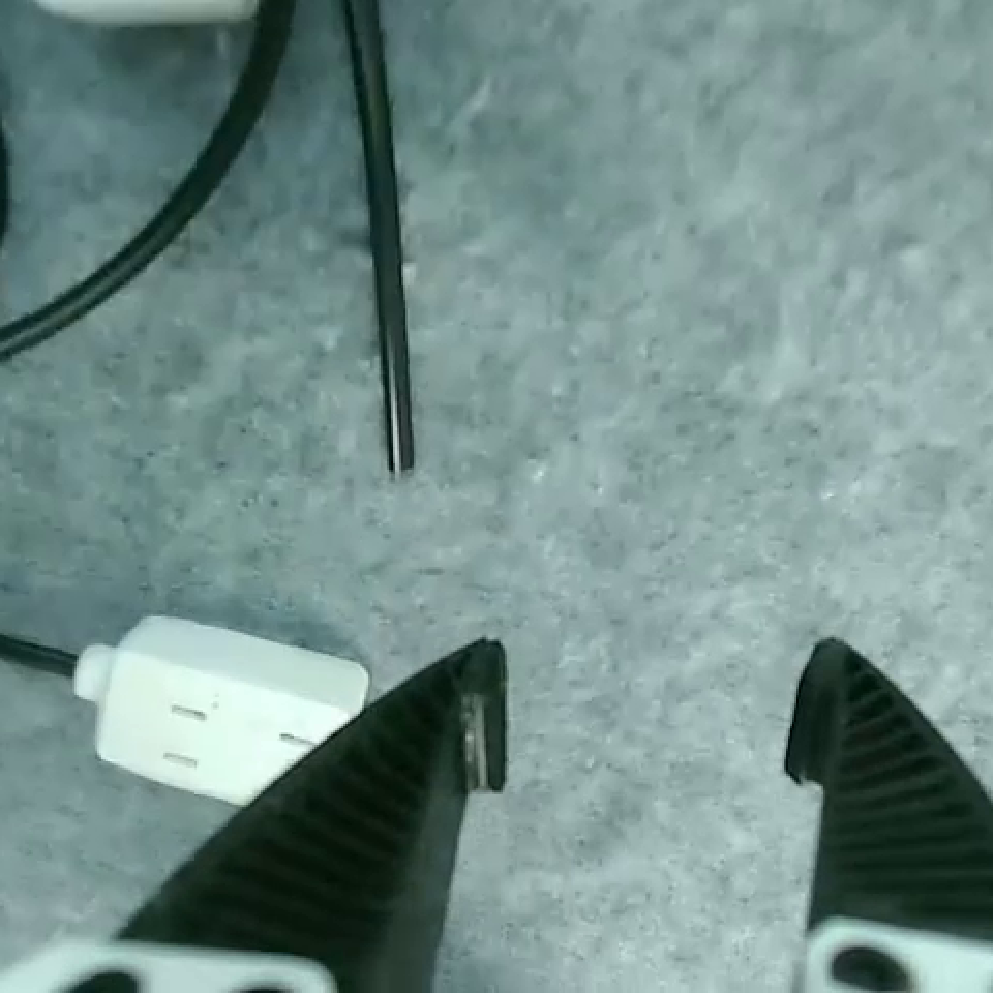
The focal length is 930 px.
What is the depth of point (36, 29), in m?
0.153
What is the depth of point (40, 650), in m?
0.195
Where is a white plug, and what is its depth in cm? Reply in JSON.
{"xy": [212, 712], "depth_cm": 18.2}
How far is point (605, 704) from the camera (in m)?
0.203
